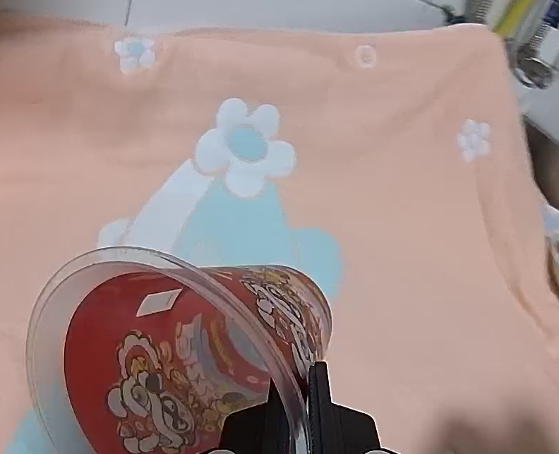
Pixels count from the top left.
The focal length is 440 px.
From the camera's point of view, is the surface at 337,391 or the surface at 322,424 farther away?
The surface at 337,391.
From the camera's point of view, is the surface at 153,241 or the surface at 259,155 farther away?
The surface at 259,155.
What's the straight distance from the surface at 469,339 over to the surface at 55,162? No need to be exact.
40 cm.
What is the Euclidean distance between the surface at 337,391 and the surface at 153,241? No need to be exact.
18 cm.
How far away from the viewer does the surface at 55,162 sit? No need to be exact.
35 cm.
